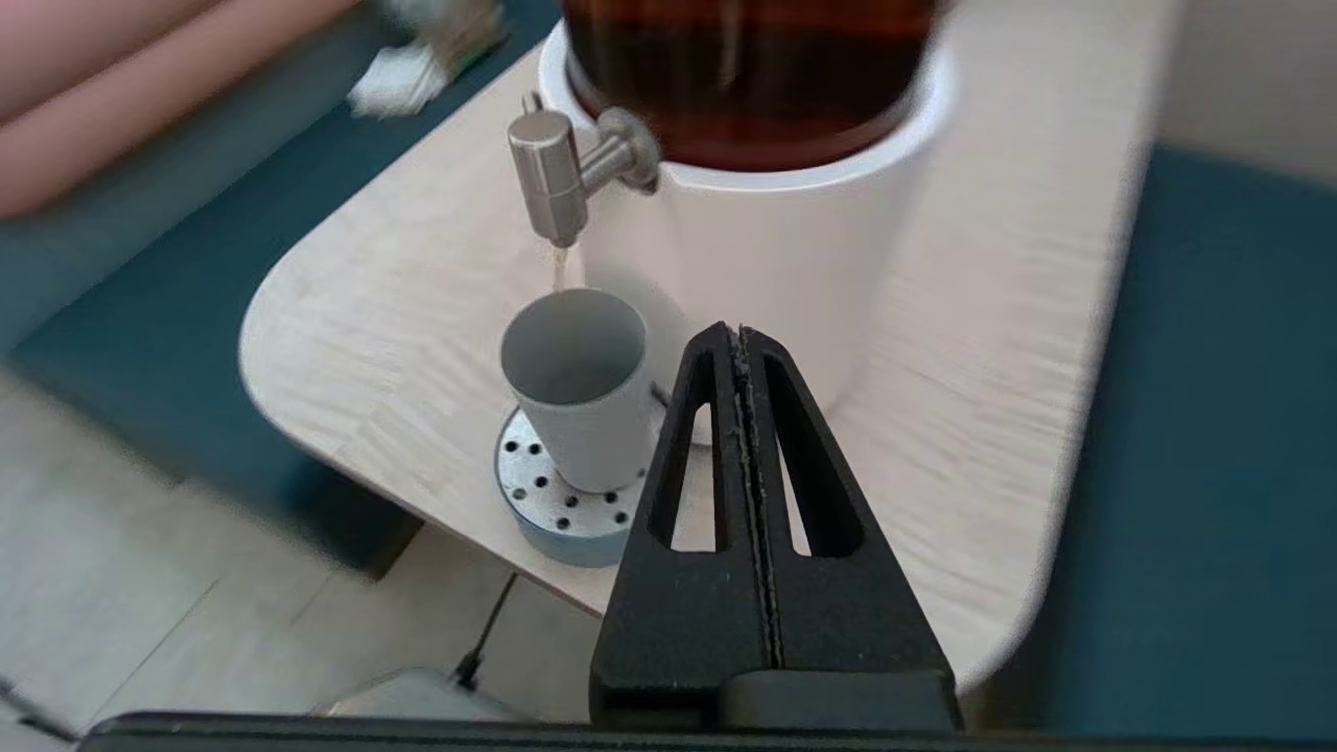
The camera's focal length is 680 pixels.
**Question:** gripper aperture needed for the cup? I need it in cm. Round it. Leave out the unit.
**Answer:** 7

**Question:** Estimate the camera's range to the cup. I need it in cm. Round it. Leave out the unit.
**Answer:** 37

